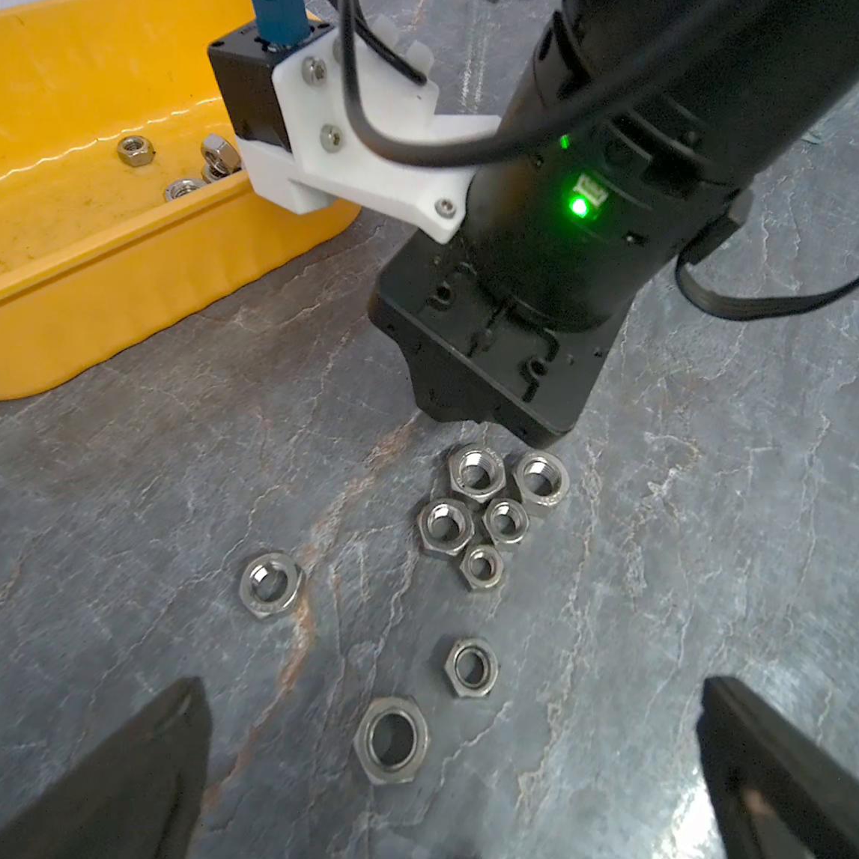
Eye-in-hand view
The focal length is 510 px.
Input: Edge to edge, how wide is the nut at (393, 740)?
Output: 2.6 cm
